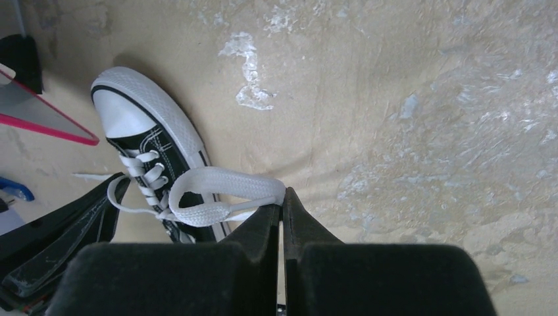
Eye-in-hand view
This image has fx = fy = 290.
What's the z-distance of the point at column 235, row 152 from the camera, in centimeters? 25.9 centimeters.
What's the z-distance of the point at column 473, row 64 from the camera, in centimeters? 15.3 centimeters.
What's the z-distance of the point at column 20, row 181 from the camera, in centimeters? 53.3 centimeters.
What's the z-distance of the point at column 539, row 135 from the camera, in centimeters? 15.6 centimeters.
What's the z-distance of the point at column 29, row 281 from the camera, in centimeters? 22.8 centimeters.
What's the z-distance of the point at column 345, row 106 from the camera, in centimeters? 19.5 centimeters.
